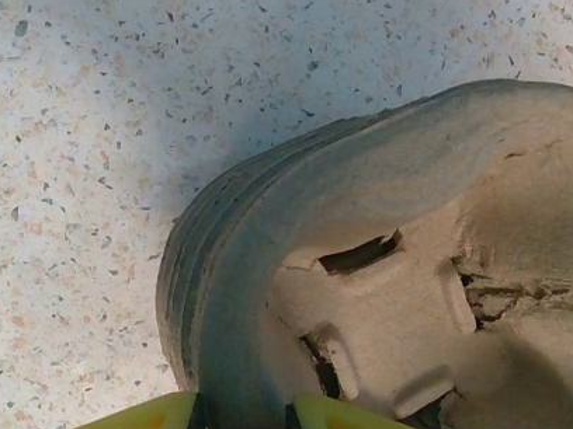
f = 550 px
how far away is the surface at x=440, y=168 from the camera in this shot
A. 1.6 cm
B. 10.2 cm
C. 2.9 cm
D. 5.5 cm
B.
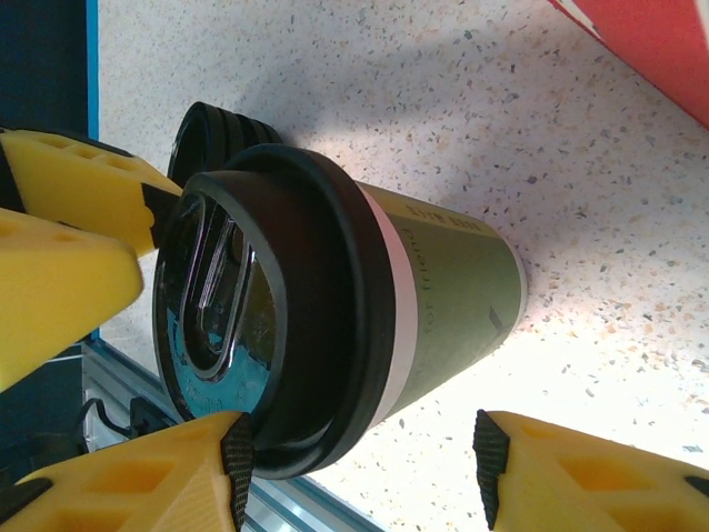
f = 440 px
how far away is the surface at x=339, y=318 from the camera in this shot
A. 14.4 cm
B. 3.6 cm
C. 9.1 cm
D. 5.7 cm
C.
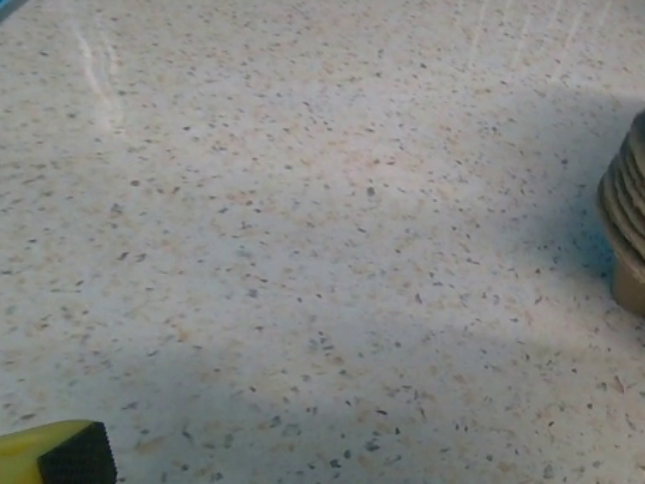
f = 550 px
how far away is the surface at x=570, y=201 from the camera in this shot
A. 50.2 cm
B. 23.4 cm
B.
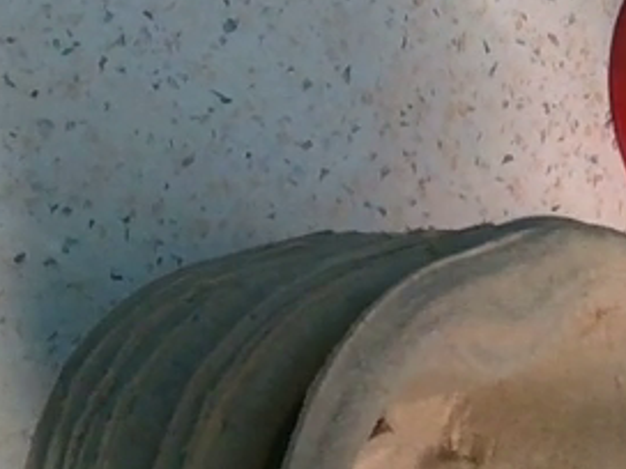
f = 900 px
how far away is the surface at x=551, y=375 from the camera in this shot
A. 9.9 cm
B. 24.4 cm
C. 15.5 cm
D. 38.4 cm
C.
